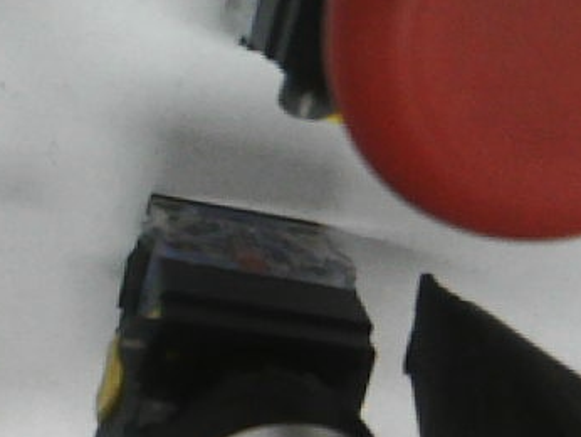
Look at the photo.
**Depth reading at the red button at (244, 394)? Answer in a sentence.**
That's 0.101 m.

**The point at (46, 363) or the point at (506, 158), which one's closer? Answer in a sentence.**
The point at (506, 158) is closer.

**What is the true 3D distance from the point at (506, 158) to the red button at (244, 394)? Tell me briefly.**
0.048 m or so.

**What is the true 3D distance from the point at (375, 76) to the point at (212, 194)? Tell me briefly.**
Close to 0.087 m.

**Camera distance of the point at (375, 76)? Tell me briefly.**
Maybe 0.064 m.

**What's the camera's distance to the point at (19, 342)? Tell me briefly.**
0.152 m.

